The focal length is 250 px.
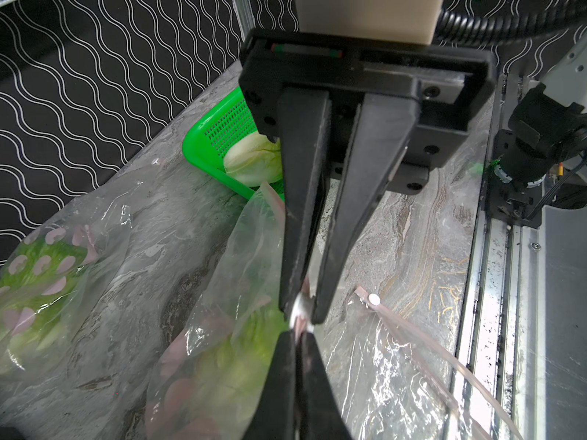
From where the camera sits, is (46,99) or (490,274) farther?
(46,99)

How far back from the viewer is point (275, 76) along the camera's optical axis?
0.318 feet

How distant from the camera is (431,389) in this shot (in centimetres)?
29.6

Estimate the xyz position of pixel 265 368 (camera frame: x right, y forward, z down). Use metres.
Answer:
(-0.034, 0.320, 0.174)

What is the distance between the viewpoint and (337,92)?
9.3cm

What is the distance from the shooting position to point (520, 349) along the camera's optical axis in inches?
11.79

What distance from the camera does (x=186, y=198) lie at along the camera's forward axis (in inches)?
19.85

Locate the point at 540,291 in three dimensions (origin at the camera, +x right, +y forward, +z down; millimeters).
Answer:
(333, 325, 90)

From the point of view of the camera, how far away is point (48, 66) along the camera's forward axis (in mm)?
450

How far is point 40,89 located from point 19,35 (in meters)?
0.078

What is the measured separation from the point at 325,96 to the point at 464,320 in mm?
357

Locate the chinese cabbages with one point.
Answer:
(243, 343)

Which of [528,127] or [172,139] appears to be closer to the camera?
[528,127]

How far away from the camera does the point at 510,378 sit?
11.33 inches

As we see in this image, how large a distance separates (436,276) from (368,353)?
14.4cm

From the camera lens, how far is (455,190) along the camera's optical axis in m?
0.420

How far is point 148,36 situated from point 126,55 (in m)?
0.072

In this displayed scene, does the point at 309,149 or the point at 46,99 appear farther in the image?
the point at 46,99
